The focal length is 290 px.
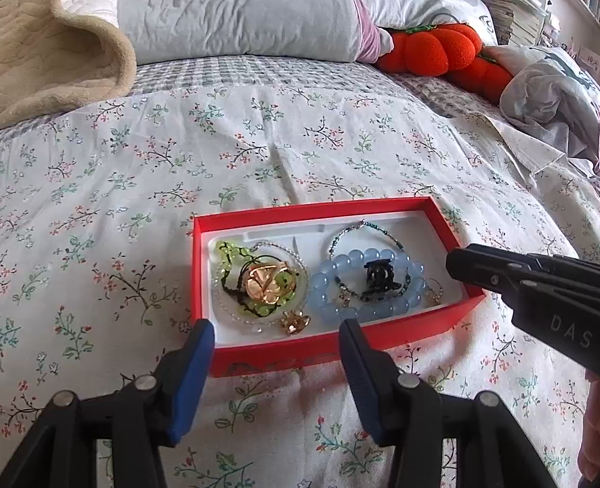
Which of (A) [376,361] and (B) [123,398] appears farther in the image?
(A) [376,361]

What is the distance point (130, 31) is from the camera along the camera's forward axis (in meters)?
0.42

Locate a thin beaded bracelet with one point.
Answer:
(362, 230)

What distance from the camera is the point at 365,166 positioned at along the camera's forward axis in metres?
0.35

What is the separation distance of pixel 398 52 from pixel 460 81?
200 millimetres

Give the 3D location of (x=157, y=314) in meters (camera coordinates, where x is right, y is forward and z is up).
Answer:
(-0.100, 0.183, -0.049)

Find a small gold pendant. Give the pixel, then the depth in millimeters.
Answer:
(294, 324), 158 millimeters

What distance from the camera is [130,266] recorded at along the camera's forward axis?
20.6cm

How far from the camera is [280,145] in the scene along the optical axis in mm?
353

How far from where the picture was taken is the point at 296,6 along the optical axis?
0.47m

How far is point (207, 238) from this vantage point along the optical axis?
0.606 ft

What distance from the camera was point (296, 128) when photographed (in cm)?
36.4

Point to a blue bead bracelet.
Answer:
(325, 286)

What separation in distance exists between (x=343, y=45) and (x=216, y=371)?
67.0 cm

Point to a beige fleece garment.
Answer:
[18,50]

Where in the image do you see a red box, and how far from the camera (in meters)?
(310, 209), 0.194 meters

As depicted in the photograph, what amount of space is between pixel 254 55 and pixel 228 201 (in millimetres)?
515

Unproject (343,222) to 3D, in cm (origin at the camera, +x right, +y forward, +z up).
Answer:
(3.1, 20.2, 1.5)

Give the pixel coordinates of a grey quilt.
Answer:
(240, 3)

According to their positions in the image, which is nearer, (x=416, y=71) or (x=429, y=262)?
(x=429, y=262)

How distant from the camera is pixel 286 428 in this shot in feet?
0.49

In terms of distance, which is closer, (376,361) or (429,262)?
(376,361)

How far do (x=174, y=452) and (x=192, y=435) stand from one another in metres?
0.02
